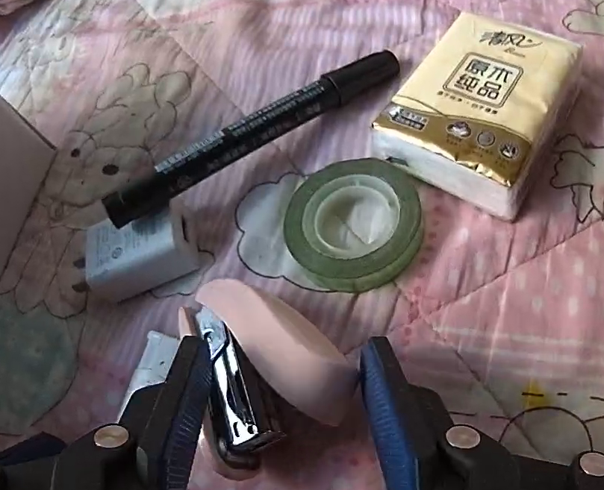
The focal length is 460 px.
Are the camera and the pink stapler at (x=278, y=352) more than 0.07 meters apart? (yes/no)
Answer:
Yes
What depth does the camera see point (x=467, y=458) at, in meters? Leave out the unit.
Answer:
0.072
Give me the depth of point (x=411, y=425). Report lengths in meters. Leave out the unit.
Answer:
0.083
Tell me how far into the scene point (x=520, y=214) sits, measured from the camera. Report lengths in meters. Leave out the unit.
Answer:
0.142
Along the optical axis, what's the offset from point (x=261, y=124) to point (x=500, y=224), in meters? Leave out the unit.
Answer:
-0.028
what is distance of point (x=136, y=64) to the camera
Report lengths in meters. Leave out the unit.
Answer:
0.265
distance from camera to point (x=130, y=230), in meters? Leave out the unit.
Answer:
0.169
